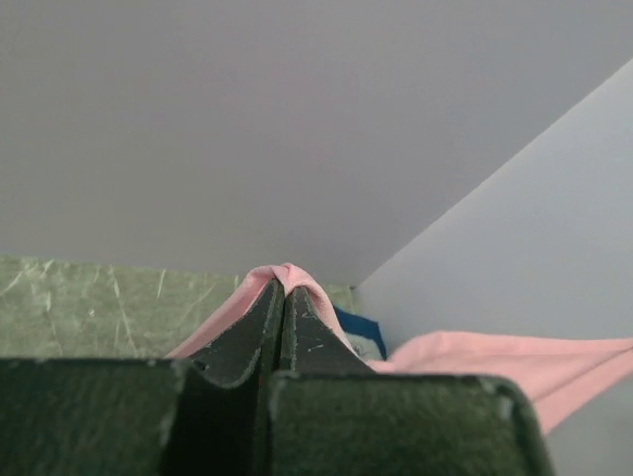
The surface at (230, 151) and the surface at (567, 383) sit about 48.3 cm from each other.
In the depth comparison of the surface at (560, 371) and the surface at (409, 148), the closer one is the surface at (560, 371).
The surface at (567, 383) appears at a camera distance of 40.9 cm.
With the surface at (595, 458) set to zero depth, the surface at (362, 228) sits at 20.6 cm.
From the lens, the surface at (159, 330) is about 67.2 cm away.
The distance from the camera to the surface at (230, 151) is 59.6 cm.
